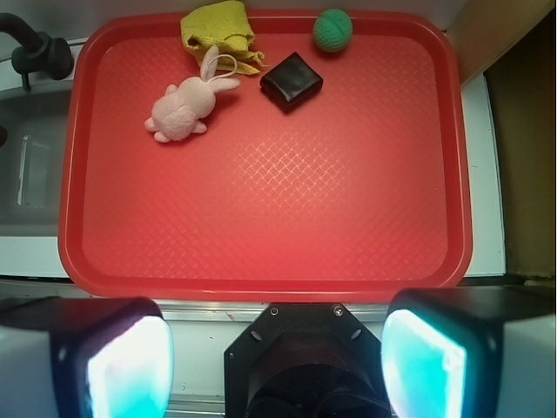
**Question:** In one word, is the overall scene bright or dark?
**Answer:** Bright

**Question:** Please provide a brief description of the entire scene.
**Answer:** A red tray lies on a pale surface beside a grey sink, and it holds a plush rabbit, a yellow-green cloth, a dark square object and a textured green ball. The items are gathered towards the far side of the tray, leaving the rest of it empty. Parts of a black gripper with glowing cyan areas are visible along the bottom edge.

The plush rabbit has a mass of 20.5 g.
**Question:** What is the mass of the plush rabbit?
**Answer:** 20.5 g

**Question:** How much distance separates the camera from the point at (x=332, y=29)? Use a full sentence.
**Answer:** The distance between the lens and the point at (x=332, y=29) is 0.278 metres.

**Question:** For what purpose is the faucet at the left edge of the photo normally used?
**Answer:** Dispensing water

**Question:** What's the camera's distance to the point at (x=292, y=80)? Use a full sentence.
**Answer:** The depth of the point at (x=292, y=80) is 0.284 metres.

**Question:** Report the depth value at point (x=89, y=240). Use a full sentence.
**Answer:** The photo places point (x=89, y=240) at a depth of 0.292 metres.

